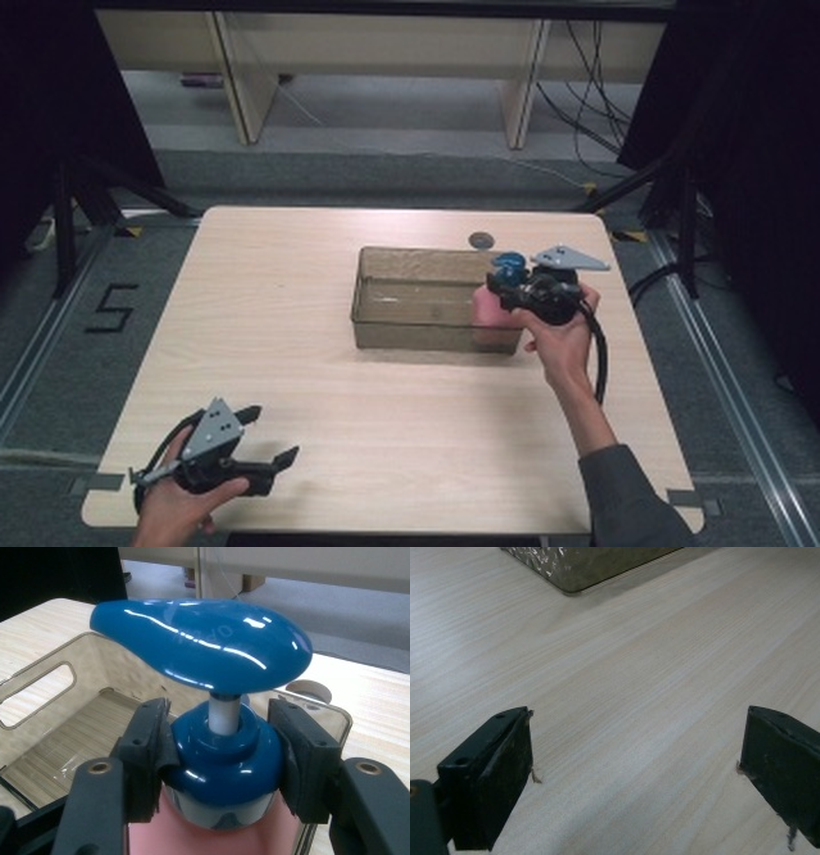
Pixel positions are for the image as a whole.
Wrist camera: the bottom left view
<question>Estimate depth: the surface at [246, 581].
1. 549 mm
2. 284 mm
3. 1063 mm
4. 2055 mm</question>
<answer>4.</answer>
<question>Estimate depth: the bin near [35, 695].
1. 336 mm
2. 542 mm</question>
<answer>1.</answer>
<question>Estimate depth: the surface at [48, 565].
1. 1992 mm
2. 6486 mm
3. 3594 mm
4. 1104 mm</question>
<answer>4.</answer>
<question>Estimate depth: the surface at [179, 587].
1. 1395 mm
2. 2289 mm</question>
<answer>2.</answer>
<question>Estimate depth: the surface at [112, 688].
1. 236 mm
2. 466 mm
3. 332 mm
4. 168 mm</question>
<answer>3.</answer>
